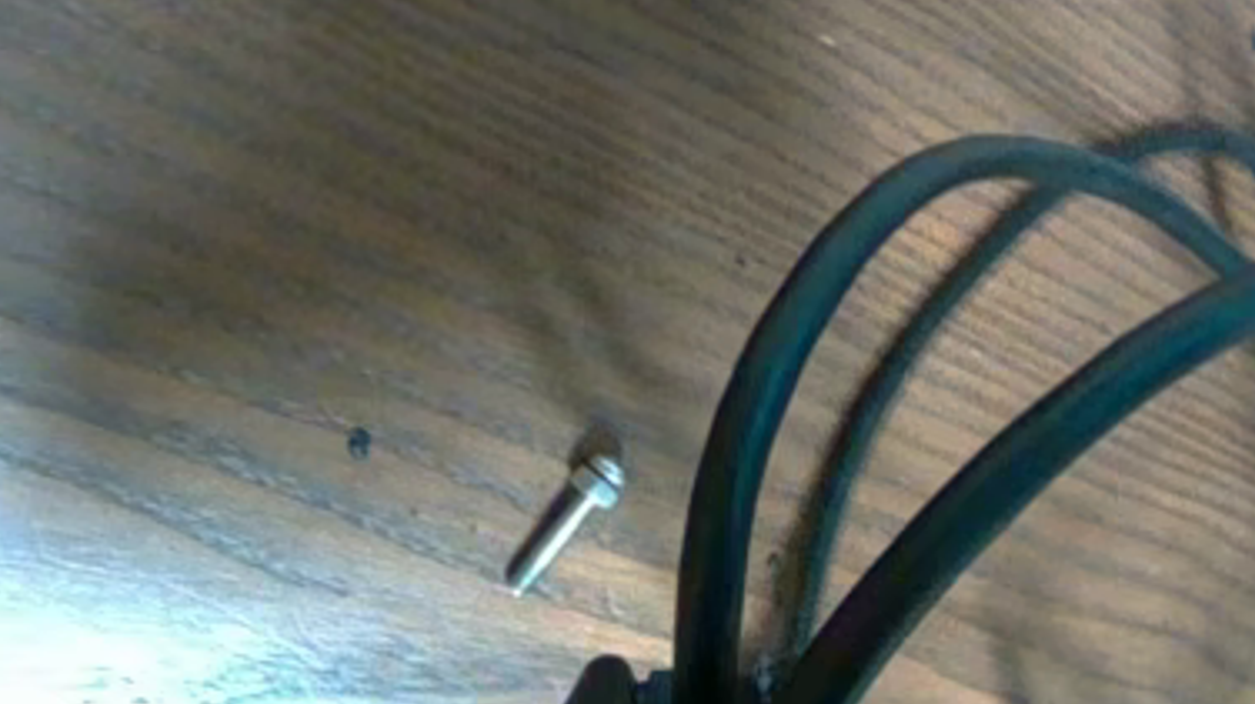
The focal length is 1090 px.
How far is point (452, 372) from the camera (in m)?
0.14
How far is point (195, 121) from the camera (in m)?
0.13
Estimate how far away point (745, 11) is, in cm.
15.7
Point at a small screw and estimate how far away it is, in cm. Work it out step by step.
Position in the image: (592, 495)
Opposite edges: (509, 571), (615, 465)
Size in pixels = sqrt((615 - 509)^2 + (571 - 465)^2) = 150 px
Real size: about 2.1 cm
Distance from the camera = focal length * real size / size in pixels = 1090 * 2.1 / 150 = 15.3 cm
